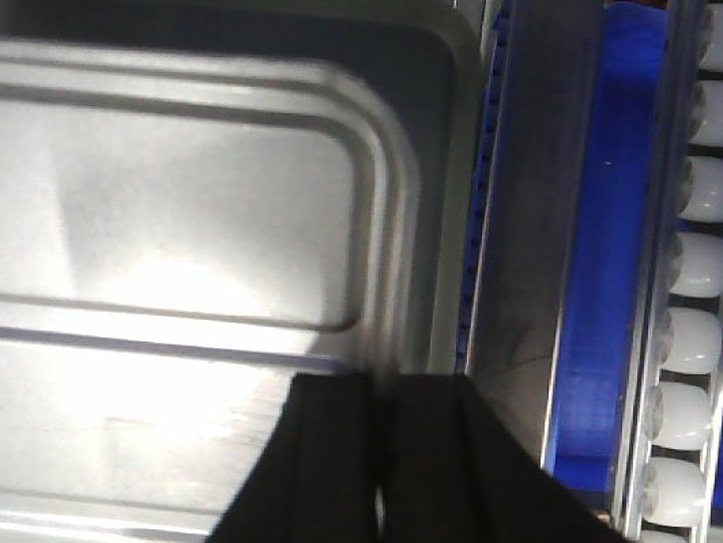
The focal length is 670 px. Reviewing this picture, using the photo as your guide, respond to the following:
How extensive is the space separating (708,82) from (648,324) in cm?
11.2

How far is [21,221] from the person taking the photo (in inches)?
5.33

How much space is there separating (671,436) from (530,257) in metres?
0.101

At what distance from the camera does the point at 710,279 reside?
0.303 metres

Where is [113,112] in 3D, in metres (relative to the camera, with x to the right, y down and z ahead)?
(-0.047, -0.030, 0.128)

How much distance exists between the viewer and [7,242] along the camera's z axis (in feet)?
0.448

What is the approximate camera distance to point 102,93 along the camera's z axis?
0.411 ft

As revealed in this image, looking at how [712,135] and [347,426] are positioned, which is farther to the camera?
[712,135]

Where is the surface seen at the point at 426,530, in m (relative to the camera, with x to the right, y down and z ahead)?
(0.007, 0.030, 0.079)

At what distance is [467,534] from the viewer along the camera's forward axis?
3.08 inches

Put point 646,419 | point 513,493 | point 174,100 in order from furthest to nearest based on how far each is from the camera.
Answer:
point 646,419, point 174,100, point 513,493

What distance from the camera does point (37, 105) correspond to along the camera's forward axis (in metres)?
0.129

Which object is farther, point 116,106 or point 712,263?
point 712,263

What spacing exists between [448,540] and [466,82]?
0.261 metres

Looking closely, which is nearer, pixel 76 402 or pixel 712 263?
pixel 76 402

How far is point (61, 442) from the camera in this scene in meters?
0.146

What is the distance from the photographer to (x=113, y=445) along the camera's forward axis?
14.6 centimetres

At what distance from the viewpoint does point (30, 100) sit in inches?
5.05

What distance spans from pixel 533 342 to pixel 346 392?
191 mm

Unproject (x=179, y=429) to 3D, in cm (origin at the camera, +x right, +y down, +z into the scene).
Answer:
(-3.8, 3.3, 14.5)

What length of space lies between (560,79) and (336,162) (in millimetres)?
188

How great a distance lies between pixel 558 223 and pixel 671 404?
0.311 feet

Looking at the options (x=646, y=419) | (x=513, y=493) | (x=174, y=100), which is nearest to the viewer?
(x=513, y=493)
